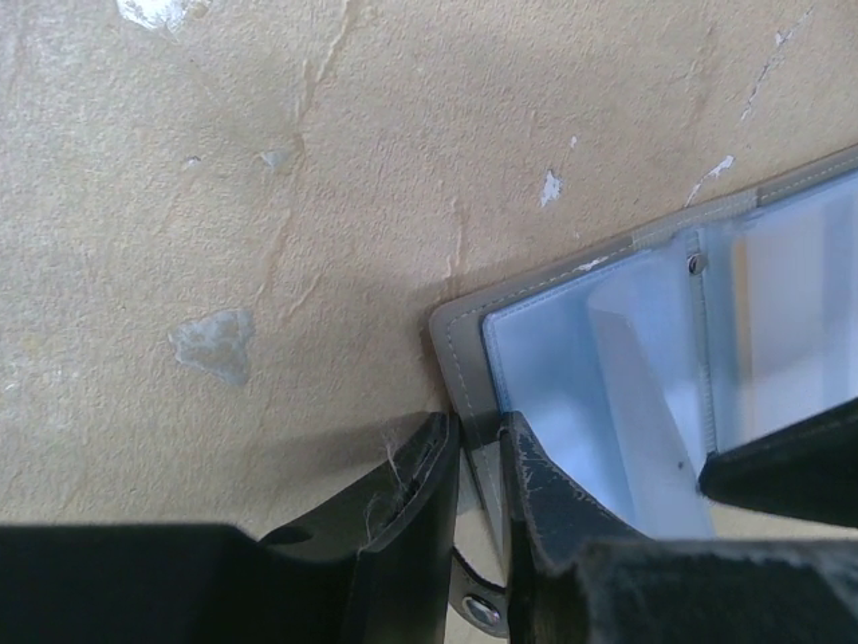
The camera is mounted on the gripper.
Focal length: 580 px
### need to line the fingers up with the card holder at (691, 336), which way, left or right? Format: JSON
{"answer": "right"}

